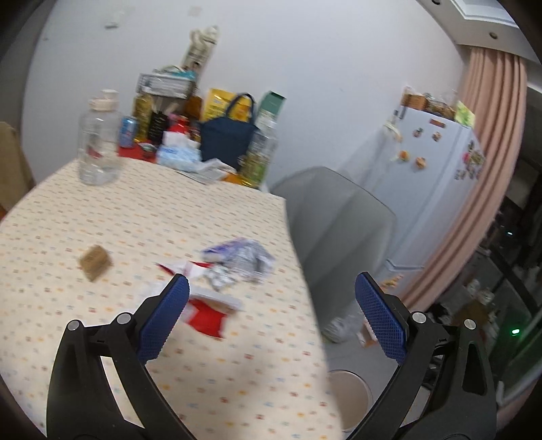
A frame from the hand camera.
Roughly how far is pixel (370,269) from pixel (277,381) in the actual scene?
About 0.411 m.
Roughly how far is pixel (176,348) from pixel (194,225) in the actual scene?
About 0.261 m.
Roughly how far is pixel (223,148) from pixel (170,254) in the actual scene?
About 0.477 m.
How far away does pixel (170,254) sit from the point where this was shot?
About 0.322 m.
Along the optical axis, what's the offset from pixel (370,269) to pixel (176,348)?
About -0.317 m.
